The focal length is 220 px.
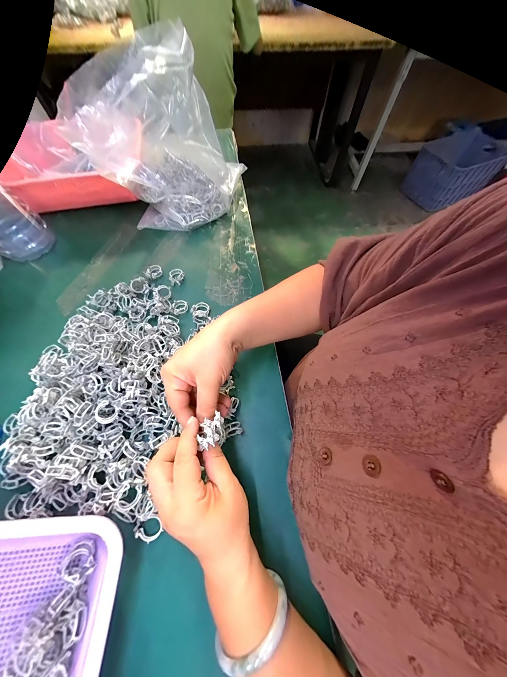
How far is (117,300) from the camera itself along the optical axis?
14.77 inches

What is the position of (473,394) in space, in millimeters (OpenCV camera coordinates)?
(131, 33, 131)

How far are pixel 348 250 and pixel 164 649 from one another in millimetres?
470

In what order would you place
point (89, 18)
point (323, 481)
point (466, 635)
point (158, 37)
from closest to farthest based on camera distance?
point (466, 635) → point (323, 481) → point (158, 37) → point (89, 18)

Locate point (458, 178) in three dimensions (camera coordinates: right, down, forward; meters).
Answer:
(1.372, -1.071, 1.477)

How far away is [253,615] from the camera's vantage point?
0.560ft

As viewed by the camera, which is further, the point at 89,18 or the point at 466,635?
the point at 89,18

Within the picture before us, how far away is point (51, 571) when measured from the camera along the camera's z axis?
0.766 ft

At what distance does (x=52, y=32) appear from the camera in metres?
0.883

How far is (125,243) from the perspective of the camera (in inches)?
17.54

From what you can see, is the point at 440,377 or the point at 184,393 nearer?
the point at 440,377

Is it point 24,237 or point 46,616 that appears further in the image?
point 24,237

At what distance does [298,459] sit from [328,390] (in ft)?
0.271

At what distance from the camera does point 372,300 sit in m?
0.216

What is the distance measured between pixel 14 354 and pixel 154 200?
36.8cm

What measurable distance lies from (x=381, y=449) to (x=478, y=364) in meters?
0.087

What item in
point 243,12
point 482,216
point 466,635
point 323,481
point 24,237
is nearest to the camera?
point 466,635

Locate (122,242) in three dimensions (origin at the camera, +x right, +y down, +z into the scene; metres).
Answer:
(-0.265, -0.195, 0.446)

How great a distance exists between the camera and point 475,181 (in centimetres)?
164.7

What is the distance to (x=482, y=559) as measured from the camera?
0.115 m

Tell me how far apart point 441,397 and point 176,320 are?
33.1cm

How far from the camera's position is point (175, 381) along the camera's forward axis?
0.221 meters

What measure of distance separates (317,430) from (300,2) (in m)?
1.560
